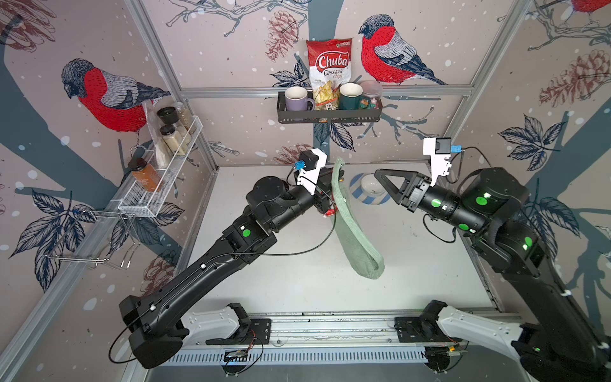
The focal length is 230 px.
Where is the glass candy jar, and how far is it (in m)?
(372, 89), 0.859 m
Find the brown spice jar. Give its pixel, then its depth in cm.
(186, 116), 86.1 cm
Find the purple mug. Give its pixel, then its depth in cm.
(296, 98), 81.9 cm
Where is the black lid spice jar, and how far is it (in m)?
(167, 115), 0.781 m
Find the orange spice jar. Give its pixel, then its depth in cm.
(143, 173), 66.3 cm
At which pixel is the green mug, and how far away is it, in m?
(351, 97), 0.806 m
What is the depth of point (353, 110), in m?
0.85
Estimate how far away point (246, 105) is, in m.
1.03
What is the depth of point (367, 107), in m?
0.86
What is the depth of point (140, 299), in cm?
39.7
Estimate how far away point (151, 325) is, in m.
0.38
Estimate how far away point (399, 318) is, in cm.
76.6
